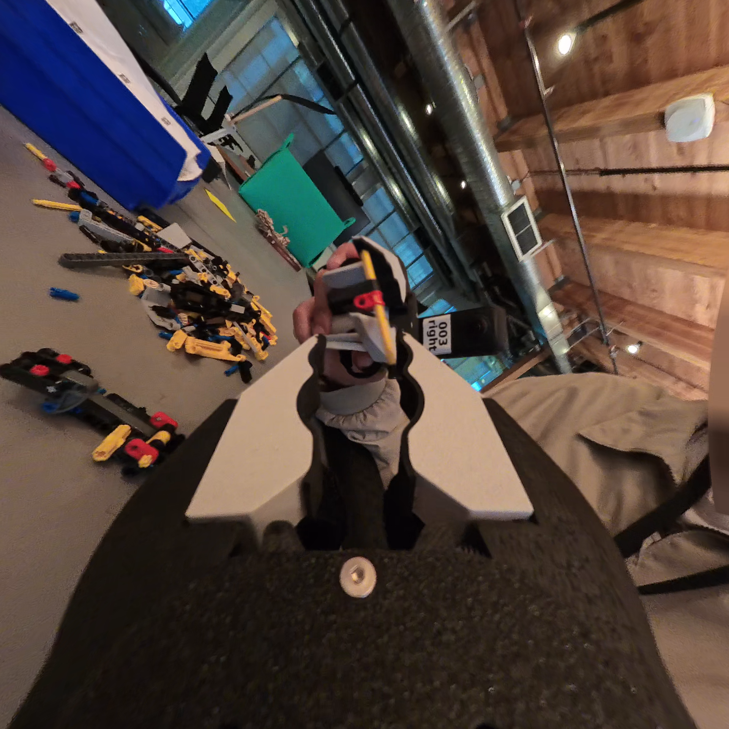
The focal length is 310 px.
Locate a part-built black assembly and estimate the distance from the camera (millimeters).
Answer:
[79,394], 153 millimeters

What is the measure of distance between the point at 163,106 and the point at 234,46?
677.5 centimetres

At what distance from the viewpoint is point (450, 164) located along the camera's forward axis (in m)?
4.625

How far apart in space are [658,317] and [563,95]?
8.676ft

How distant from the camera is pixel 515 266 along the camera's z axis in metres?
4.195

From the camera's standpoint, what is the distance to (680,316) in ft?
11.284

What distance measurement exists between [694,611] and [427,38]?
3.969m

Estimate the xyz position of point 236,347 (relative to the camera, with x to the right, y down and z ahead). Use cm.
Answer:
(-14.6, -2.0, 34.9)

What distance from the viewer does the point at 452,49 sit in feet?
8.942

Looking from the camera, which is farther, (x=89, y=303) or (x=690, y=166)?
(x=690, y=166)

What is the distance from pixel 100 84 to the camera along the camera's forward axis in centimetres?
29.9

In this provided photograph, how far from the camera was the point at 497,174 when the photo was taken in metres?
3.365

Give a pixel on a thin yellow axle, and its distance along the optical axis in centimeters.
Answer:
(377,307), 16.7 centimeters

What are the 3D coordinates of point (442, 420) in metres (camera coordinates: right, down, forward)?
(0.022, 0.016, 0.086)

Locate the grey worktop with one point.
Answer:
(47, 513)

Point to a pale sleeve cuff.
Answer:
(363, 410)

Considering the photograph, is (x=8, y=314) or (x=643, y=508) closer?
(x=8, y=314)

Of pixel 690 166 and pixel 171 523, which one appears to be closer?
pixel 171 523

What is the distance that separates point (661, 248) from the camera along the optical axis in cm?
279.5

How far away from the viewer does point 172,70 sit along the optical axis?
16.084 ft

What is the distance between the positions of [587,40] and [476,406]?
393.3 centimetres
